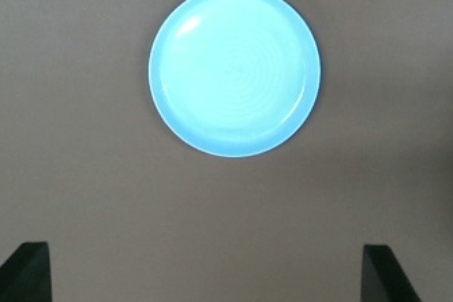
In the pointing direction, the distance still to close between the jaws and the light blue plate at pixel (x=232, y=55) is 426 mm.
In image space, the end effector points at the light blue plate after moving up.
